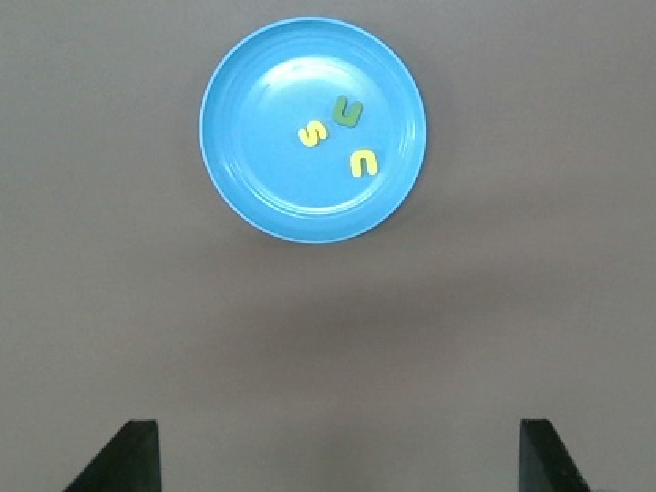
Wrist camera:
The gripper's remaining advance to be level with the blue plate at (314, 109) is 0.394 m.
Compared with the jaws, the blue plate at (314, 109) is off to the left.
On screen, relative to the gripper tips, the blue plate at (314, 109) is higher.
